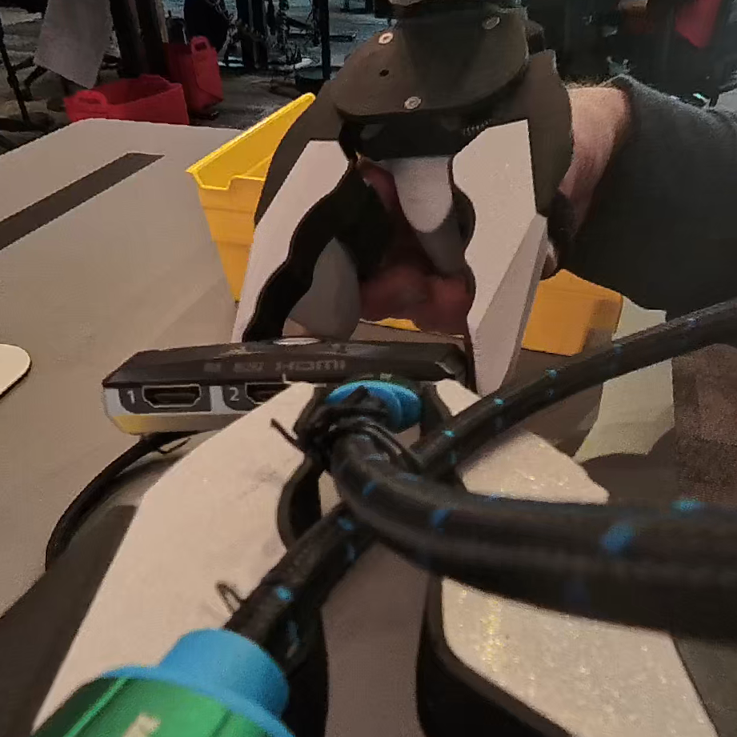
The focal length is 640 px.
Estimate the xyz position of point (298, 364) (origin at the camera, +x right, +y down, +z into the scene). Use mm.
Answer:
(-17, 1, 164)

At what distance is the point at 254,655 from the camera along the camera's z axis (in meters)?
0.067

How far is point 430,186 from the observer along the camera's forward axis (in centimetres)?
25.3

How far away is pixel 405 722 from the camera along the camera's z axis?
23.8 cm

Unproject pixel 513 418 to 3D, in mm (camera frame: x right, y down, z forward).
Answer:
(25, 10, 109)

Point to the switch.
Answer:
(281, 370)

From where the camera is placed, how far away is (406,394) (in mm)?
115

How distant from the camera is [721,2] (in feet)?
6.992

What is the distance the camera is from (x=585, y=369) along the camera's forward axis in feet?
0.377

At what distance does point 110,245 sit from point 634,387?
466 mm

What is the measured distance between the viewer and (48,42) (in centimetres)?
343.9

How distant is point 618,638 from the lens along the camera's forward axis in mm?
70

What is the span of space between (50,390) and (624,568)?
44.3 cm
